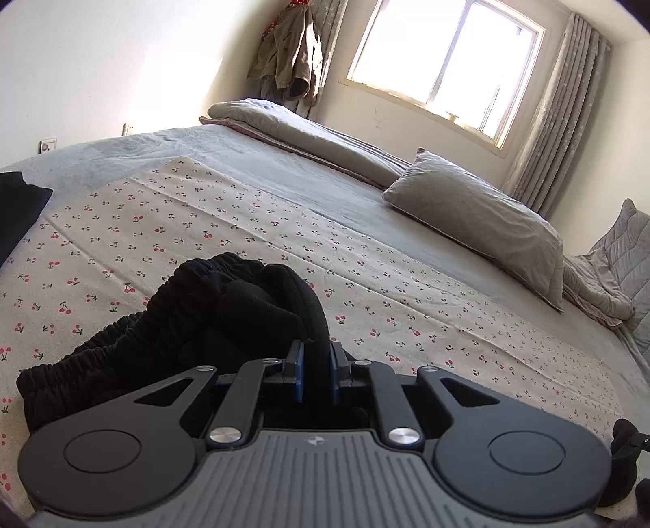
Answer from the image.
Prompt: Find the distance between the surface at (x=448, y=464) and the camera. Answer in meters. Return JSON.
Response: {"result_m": 0.049}

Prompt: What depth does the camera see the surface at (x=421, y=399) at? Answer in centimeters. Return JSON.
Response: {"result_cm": 8.2}

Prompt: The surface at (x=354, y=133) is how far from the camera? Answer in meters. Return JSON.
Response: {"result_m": 2.158}

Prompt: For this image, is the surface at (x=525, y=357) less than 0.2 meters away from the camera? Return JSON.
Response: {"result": false}

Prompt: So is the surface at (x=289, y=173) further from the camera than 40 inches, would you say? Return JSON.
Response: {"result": false}

